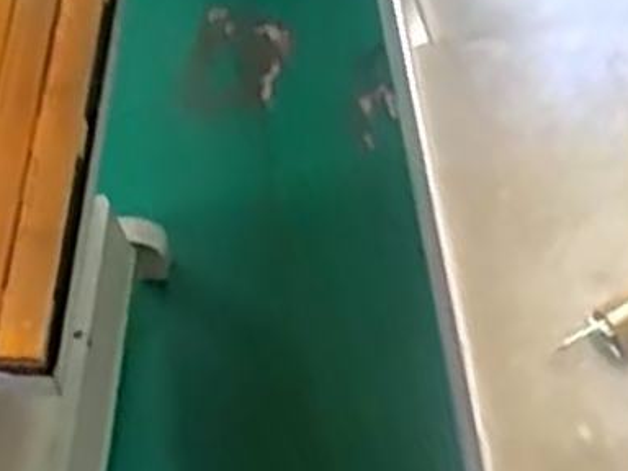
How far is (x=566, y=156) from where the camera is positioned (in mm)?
603

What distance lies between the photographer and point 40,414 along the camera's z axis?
1.14 m

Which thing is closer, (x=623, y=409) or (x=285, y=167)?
(x=623, y=409)

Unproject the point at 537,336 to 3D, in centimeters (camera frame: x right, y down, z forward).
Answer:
(9.2, 4.2, 54.0)

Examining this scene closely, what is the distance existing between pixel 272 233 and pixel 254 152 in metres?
0.12

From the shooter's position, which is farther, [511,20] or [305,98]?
[305,98]

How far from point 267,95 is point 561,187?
1099 millimetres

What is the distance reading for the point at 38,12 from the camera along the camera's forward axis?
1002 millimetres

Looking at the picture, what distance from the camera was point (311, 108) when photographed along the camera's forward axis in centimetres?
165.7

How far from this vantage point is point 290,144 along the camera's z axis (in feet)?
5.35

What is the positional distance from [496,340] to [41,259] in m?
0.39

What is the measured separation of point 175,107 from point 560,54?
1093 millimetres

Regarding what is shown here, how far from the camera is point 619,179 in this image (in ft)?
1.96

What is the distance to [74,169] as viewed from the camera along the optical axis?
0.93m

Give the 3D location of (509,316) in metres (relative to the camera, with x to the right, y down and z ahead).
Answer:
(0.082, 0.034, 0.546)

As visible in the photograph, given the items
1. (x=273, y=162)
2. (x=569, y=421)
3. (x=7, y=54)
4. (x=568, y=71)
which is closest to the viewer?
(x=569, y=421)

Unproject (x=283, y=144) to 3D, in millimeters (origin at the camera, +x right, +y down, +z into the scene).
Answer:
(-39, -114, 1636)

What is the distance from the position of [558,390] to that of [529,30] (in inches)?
7.94

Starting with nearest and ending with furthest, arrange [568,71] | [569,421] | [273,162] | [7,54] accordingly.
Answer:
[569,421], [568,71], [7,54], [273,162]

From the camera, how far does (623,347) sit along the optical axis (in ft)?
1.76

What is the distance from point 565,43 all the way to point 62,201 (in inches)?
14.89

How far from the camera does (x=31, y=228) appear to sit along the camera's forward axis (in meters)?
0.86
